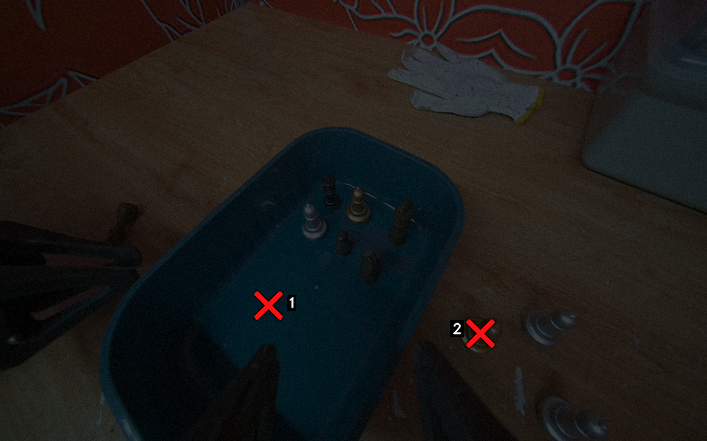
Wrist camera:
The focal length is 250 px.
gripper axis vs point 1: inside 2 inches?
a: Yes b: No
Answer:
b
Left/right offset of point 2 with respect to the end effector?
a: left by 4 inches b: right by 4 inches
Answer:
b
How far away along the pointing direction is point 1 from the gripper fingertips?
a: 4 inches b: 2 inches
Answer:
a
